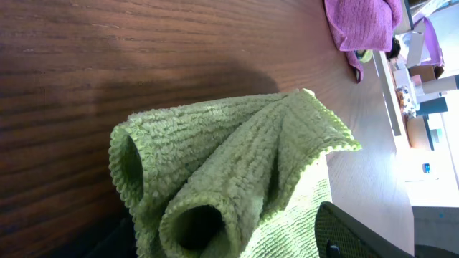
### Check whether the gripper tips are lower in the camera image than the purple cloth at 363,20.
yes

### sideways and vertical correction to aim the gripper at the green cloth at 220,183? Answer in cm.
left: 0.2 centimetres, then up: 2.5 centimetres

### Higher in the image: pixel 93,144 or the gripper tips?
pixel 93,144

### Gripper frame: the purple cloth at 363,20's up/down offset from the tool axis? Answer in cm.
up: 6.6 centimetres

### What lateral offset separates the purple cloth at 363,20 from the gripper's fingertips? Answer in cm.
right: 22.0 centimetres

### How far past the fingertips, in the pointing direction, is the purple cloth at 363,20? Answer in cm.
35.3 centimetres

